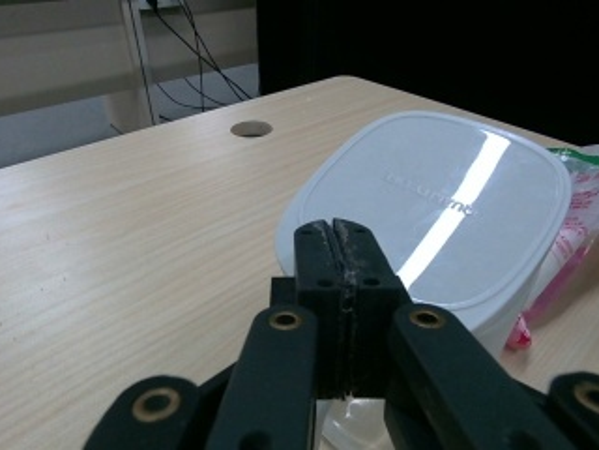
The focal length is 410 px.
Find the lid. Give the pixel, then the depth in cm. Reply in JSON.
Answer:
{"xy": [437, 203], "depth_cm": 16.0}

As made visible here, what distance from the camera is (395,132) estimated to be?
183 millimetres

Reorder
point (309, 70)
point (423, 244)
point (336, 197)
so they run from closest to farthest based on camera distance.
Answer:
point (423, 244) < point (336, 197) < point (309, 70)

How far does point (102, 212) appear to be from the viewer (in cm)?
33.3

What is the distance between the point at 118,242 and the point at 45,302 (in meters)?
0.065

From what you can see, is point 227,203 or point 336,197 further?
point 227,203

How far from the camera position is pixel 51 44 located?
121.1cm

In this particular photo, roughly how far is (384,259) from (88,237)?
28.0 cm

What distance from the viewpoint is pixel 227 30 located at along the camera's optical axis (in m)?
1.429

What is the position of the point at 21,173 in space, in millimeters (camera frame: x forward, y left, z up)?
(385, 266, 49)

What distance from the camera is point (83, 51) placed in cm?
125.8

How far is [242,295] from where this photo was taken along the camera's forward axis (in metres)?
0.261

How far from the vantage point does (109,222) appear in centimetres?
32.4

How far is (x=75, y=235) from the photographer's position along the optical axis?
308mm

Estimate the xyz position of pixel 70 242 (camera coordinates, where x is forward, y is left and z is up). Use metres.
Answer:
(0.302, 0.171, -0.013)

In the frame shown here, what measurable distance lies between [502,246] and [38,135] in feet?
7.186

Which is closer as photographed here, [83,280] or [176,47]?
[83,280]

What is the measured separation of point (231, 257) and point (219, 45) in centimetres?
134.9
